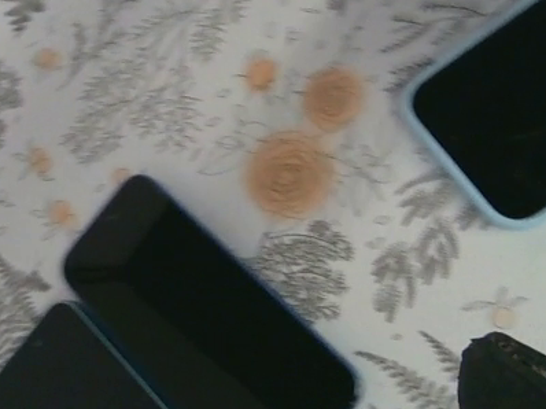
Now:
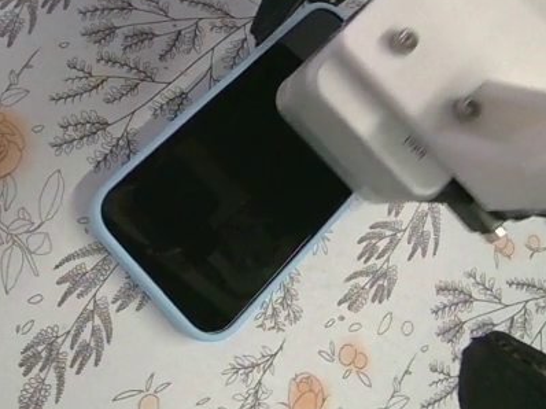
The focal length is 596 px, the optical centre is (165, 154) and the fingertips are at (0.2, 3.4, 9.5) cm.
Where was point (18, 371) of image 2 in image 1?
[372, 279]
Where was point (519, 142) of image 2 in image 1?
out of view
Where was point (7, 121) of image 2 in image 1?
[345, 76]
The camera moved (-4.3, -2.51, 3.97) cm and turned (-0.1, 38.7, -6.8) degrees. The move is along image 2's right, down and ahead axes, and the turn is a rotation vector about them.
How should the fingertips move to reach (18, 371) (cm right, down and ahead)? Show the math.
In image 1: (372, 279)
Lens distortion: small
Without the rotation = (372, 279) rotated by (0.1, -38.7, 6.8) degrees = (-63, 278)
Shift in y = 278 − 371 = -93 px
Pixels from centre = 278 − 154 = 124 px
Depth = (focal length × move down − pixels from centre × move ahead) / shift = (596 × (-2.51) − 124 × 3.97) / (-93) = (-1495.96 − 492.28) / (-93) = -1988.24 / (-93) = 21.4 cm
Right of the camera = (x − centre x) × depth / focal length = (18 − 165) × 21.4 / 596 = -5.3 cm
Down from the camera = (y − centre y) × depth / focal length = (371 − 154) × 21.4 / 596 = 7.8 cm
Offset = (right, down, depth) − fingertips = (-5.3, 7.8, 21.4) − (0.2, 3.4, 9.5) = (-5.5, 4.4, 11.9) cm
Would closing now pinch that exact spot? no
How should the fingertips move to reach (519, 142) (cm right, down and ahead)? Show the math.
In image 1: out of view, so can't triangulate
Estimated depth ≈ 11.8 cm
Right of the camera = (x − centre x) × depth / focal length = (519 − 165) × 11.8 / 596 = 7.0 cm
Down from the camera = (y − centre y) × depth / focal length = (142 − 154) × 11.8 / 596 = -0.2 cm
Offset = (right, down, depth) − fingertips = (7.0, -0.2, 11.8) − (0.2, 3.4, 9.5) = (6.8, -3.6, 2.3) cm
Would closing now pinch that exact spot? no
